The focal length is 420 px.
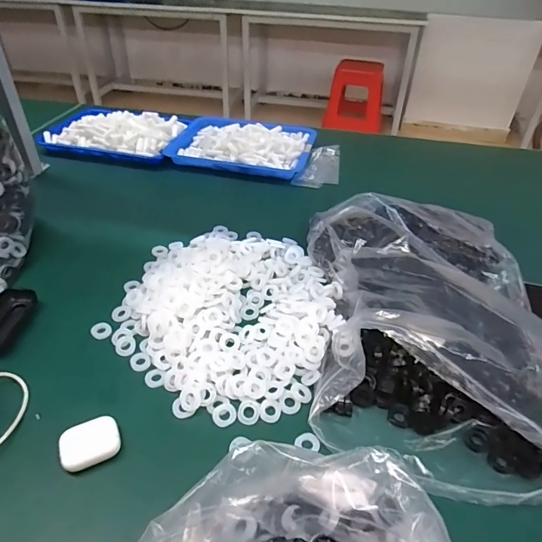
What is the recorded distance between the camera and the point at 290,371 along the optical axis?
0.524m

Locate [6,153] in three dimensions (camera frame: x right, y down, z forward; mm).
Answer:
(-407, -181, 647)

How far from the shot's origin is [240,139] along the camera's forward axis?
1.006 meters

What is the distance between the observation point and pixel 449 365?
388 millimetres

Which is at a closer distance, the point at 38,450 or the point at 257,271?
the point at 38,450

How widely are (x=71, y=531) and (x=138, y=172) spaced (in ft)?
2.444

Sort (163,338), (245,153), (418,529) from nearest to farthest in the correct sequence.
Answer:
(418,529) → (163,338) → (245,153)

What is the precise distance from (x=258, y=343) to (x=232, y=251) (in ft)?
0.645

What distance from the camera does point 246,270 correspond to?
2.160 ft

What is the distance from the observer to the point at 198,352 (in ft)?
1.738

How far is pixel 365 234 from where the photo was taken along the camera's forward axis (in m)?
0.623

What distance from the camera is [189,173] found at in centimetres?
100.8

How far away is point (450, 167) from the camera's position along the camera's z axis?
4.163 ft

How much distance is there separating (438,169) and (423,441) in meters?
1.007

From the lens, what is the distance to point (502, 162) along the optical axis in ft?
3.980

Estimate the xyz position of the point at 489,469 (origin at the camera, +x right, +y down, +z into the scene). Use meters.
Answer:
(0.236, 0.215, 0.455)

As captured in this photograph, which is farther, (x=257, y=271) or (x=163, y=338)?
(x=257, y=271)

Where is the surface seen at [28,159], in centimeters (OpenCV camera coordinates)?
(-51.5, -23.7, 89.1)

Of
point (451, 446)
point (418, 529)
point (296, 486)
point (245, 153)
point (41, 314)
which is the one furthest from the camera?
point (245, 153)

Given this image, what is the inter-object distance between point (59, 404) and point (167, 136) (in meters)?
0.744

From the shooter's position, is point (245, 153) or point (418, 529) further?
point (245, 153)

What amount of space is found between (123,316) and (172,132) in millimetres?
630

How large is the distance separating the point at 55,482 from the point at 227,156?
75.6 centimetres
